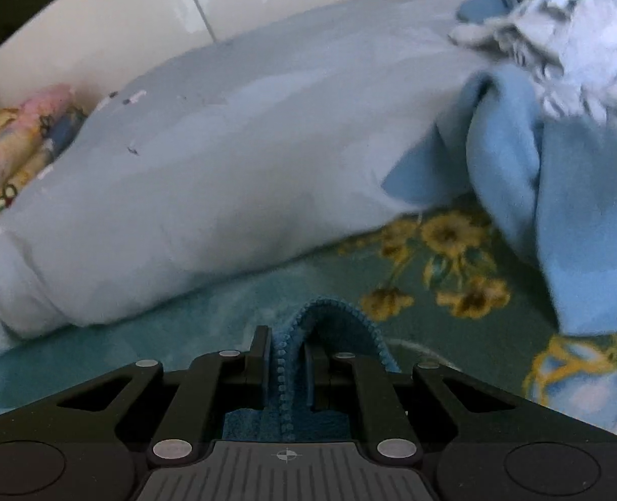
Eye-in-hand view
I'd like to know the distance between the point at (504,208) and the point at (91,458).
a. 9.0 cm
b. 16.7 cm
b. 16.7 cm
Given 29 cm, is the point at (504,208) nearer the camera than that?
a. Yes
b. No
a. Yes
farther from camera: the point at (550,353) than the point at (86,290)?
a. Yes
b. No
b. No
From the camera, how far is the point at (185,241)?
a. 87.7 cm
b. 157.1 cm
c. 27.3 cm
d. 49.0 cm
c. 27.3 cm
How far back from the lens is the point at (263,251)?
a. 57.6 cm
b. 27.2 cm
b. 27.2 cm
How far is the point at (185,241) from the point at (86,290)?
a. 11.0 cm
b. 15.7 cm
a. 11.0 cm
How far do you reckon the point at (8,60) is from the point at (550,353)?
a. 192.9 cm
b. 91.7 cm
a. 192.9 cm
